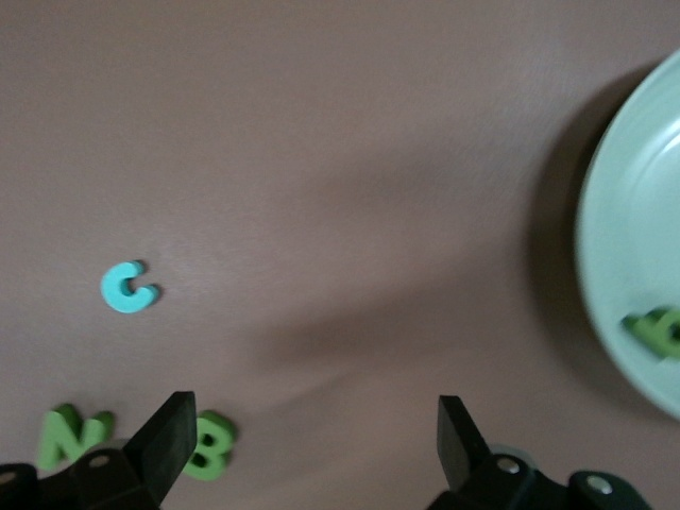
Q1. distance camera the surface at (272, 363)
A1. ~215 mm

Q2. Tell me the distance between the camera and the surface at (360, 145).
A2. ~207 mm

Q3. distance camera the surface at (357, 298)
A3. ~213 mm

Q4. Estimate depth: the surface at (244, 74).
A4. ~202 mm

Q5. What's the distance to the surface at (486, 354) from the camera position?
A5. ~217 mm

